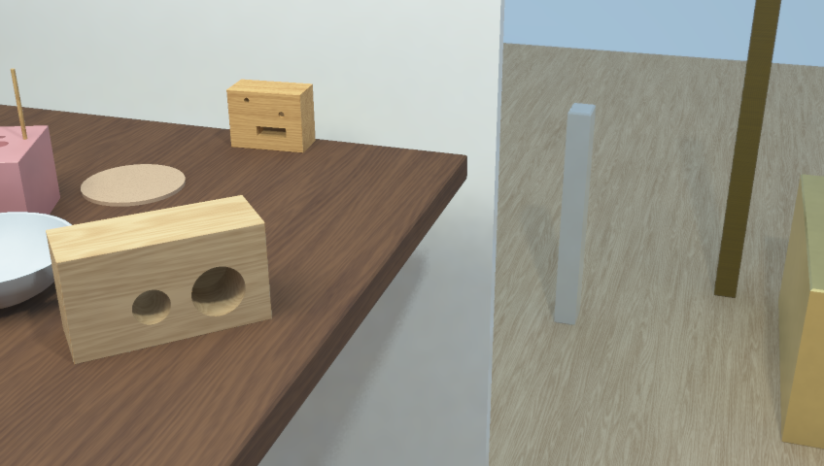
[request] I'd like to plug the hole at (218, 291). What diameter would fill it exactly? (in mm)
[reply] approximately 41 millimeters
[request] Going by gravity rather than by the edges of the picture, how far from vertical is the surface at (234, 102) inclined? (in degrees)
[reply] approximately 0°
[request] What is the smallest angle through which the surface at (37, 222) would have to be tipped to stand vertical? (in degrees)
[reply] approximately 18°
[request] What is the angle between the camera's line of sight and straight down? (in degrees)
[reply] approximately 65°
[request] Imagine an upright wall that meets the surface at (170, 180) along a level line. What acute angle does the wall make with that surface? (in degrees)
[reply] approximately 90°
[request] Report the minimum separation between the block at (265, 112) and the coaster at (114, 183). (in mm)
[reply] approximately 87 millimeters
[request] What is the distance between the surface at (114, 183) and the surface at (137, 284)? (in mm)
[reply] approximately 328 millimeters
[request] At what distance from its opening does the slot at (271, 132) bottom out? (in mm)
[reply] approximately 20 millimeters
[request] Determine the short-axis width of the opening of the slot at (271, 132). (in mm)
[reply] approximately 12 millimeters
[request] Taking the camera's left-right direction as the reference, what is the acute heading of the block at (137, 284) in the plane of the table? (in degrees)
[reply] approximately 26°
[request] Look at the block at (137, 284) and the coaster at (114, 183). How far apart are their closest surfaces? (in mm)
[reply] approximately 209 millimeters
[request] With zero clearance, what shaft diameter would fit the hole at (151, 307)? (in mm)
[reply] approximately 28 millimeters
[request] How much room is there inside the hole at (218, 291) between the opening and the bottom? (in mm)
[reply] approximately 49 millimeters
